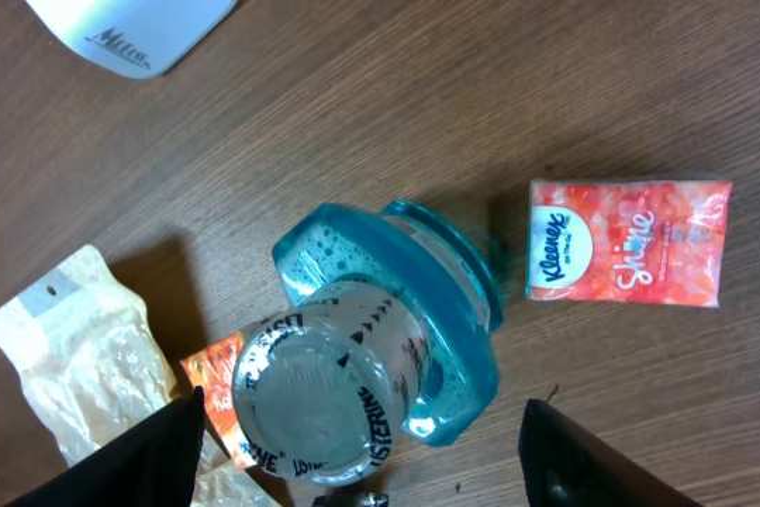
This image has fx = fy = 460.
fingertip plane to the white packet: 18.2 centimetres
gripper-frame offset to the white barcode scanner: 12.4 centimetres left / 7.6 centimetres up / 19.7 centimetres forward
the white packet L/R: Left
